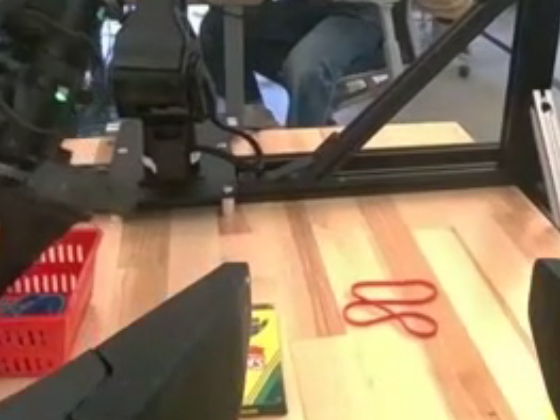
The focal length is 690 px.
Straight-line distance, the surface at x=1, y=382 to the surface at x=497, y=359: 33.7 cm.
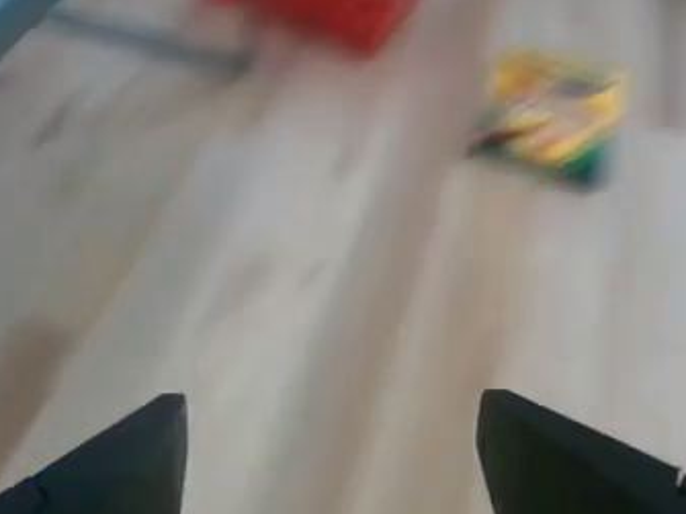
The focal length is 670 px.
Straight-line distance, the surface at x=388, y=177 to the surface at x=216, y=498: 19.5 cm.
